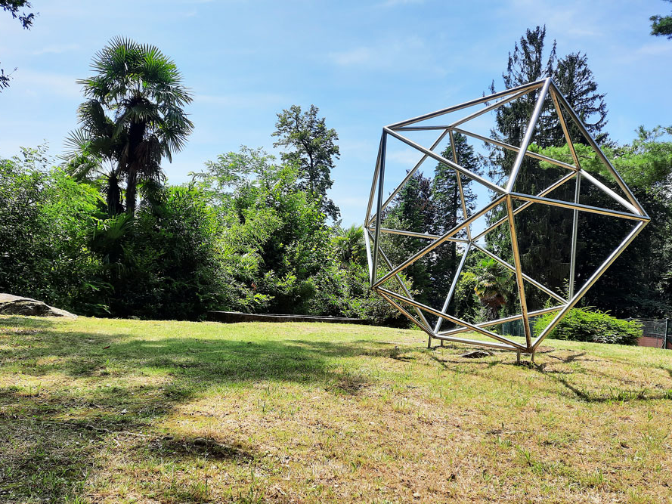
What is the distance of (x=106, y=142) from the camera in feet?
53.6

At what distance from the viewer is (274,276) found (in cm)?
1925

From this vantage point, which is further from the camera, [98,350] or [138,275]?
[138,275]

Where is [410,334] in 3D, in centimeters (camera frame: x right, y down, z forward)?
(192, 212, 1155)

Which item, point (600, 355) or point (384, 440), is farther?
point (600, 355)

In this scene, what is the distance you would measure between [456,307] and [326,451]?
27707mm

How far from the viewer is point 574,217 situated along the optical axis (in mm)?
6921

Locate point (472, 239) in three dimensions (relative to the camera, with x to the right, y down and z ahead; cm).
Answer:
(279, -25, 919)

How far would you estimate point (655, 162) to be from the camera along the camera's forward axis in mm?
10300

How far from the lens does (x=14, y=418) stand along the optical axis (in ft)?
11.2

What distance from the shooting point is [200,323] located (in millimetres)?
12092

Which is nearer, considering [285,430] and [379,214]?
[285,430]

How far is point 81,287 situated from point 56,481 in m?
12.9

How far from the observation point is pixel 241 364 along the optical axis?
593 cm

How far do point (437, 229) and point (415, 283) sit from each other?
12122 mm

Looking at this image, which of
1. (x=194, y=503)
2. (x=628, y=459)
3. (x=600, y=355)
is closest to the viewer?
(x=194, y=503)

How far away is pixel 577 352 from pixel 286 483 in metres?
6.92

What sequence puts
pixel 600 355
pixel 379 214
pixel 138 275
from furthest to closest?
pixel 138 275
pixel 600 355
pixel 379 214

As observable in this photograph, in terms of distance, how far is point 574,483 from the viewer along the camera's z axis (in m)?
3.07

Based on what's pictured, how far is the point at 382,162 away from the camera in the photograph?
22.7 feet

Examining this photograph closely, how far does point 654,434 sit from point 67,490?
4586mm

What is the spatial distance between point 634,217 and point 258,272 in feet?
50.4

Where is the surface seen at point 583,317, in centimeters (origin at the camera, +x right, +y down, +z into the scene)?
(763, 204, 1400)
